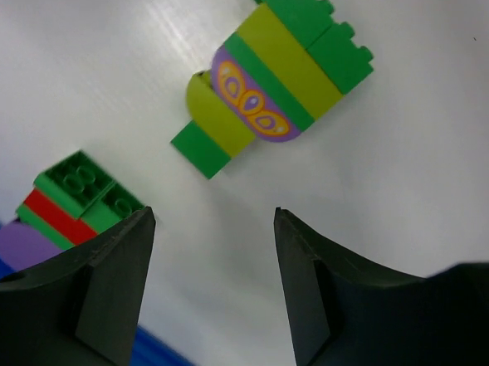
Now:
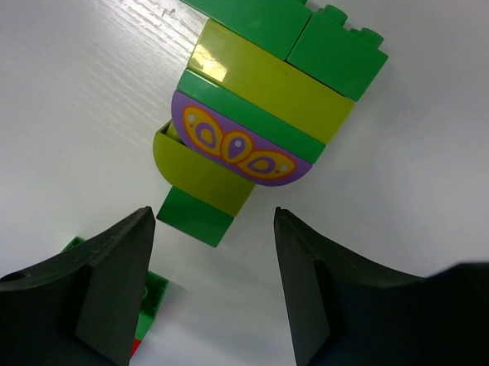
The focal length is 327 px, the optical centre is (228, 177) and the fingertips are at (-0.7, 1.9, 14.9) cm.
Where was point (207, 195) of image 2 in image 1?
[217, 134]
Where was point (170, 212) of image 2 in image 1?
[183, 139]
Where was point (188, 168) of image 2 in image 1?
[209, 109]
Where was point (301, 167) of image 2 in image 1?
[293, 132]
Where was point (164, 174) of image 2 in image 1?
[189, 108]
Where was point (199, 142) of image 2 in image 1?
[225, 91]
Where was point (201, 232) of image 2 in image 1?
[201, 163]
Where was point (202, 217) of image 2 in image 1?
[207, 150]
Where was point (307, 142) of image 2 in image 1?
[303, 114]
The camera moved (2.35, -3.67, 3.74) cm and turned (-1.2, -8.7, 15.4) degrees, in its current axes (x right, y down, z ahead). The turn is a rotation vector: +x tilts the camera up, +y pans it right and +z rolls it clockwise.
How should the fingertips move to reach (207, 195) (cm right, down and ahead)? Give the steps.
In image 1: (217, 134)
Lens distortion: small
Without the rotation = (217, 134) rotated by (1.2, 8.7, -15.4) degrees = (254, 125)
Shift in y = 125 − 195 = -70 px
Pixels from centre = 125 − 177 = -52 px
Depth = (focal length × move down − pixels from centre × move ahead) ÷ shift = (327 × (-3.67) − (-52) × 3.74) ÷ (-70) = (-1200.09 − (-194.48)) ÷ (-70) = -1005.61 ÷ (-70) = 14.4 cm
Right of the camera = (x − centre x) × depth ÷ focal length = (207 − 228) × 14.4 ÷ 327 = -0.9 cm
Down from the camera = (y − centre y) × depth ÷ focal length = (195 − 177) × 14.4 ÷ 327 = 0.8 cm
From the fingertips = (right, down, depth) − fingertips = (-0.9, 0.8, 14.4) − (-0.7, 1.9, 14.9) = (-0.2, -1.1, -0.5) cm
Between the fingers? maybe
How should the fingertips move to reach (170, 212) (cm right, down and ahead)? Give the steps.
In image 1: (183, 139)
Lens distortion: small
Without the rotation = (183, 139) rotated by (1.2, 8.7, -15.4) degrees = (223, 139)
Shift in y = 139 − 212 = -73 px
Pixels from centre = 139 − 177 = -38 px
Depth = (focal length × move down − pixels from centre × move ahead) ÷ shift = (327 × (-3.67) − (-38) × 3.74) ÷ (-73) = (-1200.09 − (-142.12)) ÷ (-73) = -1057.97 ÷ (-73) = 14.5 cm
Right of the camera = (x − centre x) × depth ÷ focal length = (170 − 228) × 14.5 ÷ 327 = -2.6 cm
Down from the camera = (y − centre y) × depth ÷ focal length = (212 − 177) × 14.5 ÷ 327 = 1.6 cm
From the fingertips = (right, down, depth) − fingertips = (-2.6, 1.6, 14.5) − (-0.7, 1.9, 14.9) = (-1.9, -0.3, -0.4) cm
Between the fingers? yes
